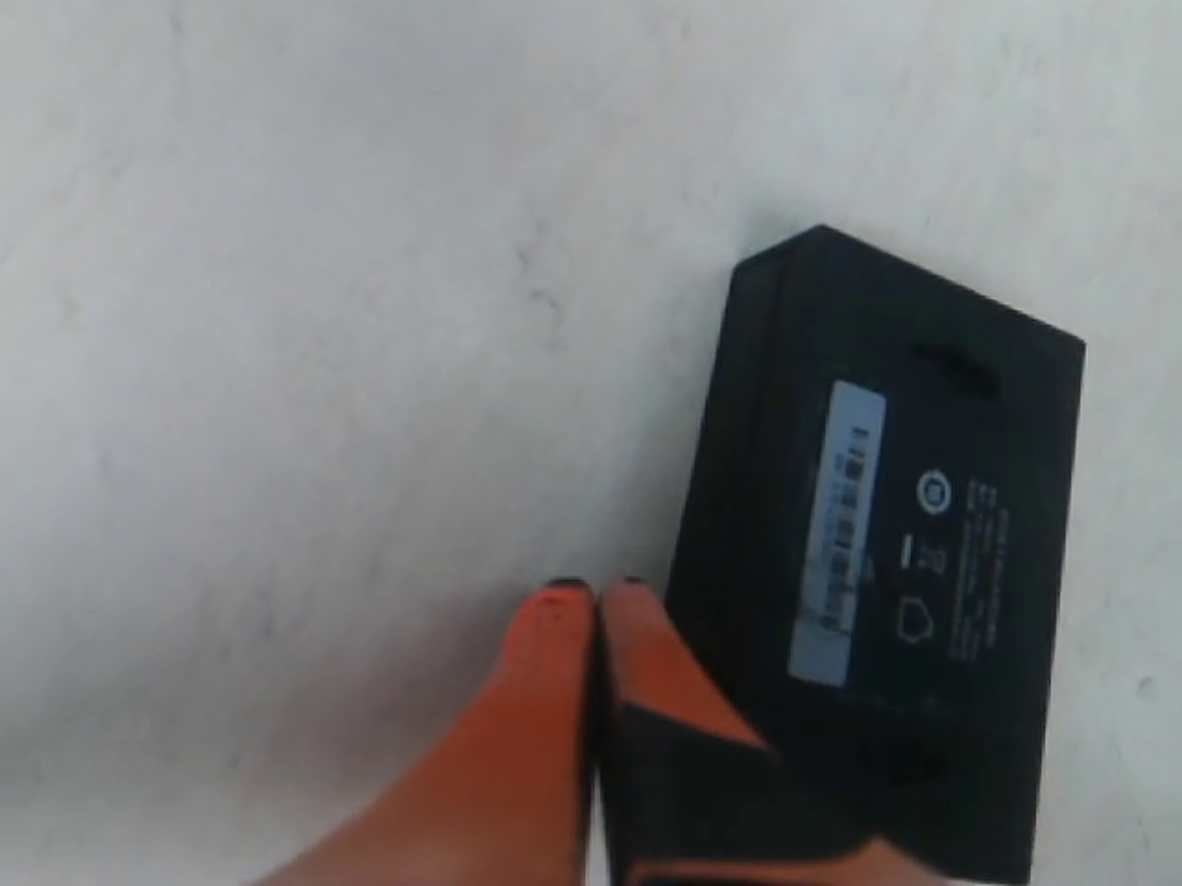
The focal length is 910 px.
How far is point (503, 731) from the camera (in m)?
0.079
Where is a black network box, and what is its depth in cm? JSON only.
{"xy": [868, 563], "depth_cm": 12.1}
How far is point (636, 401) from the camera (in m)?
0.135
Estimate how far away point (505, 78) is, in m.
0.133
